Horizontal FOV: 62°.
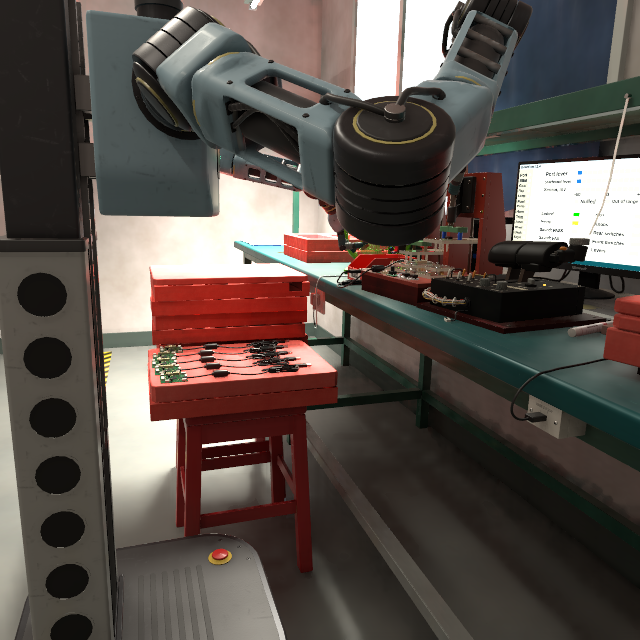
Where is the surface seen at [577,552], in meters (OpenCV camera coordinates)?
(0.738, 0.666, 1.528)

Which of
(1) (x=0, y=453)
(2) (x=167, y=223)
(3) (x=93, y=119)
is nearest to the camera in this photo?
(3) (x=93, y=119)

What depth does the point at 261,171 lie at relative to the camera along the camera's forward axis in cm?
127.7

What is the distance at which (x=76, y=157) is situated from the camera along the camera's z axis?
0.690m

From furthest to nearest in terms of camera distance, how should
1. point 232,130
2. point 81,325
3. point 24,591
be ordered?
point 24,591 > point 81,325 > point 232,130

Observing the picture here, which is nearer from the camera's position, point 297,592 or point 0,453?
point 297,592

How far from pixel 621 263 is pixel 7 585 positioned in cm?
169.8

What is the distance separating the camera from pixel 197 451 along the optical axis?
1.269m

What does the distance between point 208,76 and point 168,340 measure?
113.5 centimetres

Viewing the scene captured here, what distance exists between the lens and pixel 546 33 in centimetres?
160.6

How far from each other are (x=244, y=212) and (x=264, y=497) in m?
2.282

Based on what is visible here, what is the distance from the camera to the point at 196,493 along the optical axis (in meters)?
1.285

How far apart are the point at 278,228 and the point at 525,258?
2.783 meters

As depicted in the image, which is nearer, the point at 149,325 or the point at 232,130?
the point at 232,130

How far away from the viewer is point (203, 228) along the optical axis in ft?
11.634

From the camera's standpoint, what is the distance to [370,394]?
2244mm

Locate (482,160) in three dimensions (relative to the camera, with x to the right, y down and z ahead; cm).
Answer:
(58.7, -57.6, 192.6)

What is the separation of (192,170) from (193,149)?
25mm

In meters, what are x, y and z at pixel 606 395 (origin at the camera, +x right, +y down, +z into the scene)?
(0.333, 0.088, 0.619)

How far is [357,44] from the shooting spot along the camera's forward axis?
296.6cm

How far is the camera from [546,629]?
1.246 metres

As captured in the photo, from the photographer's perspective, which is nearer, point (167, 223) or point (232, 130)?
point (232, 130)

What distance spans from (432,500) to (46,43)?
1.635m
